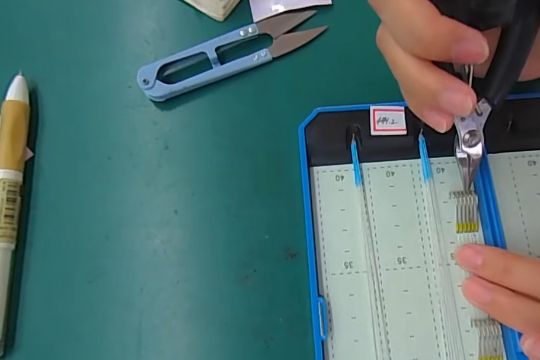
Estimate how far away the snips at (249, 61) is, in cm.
21.0
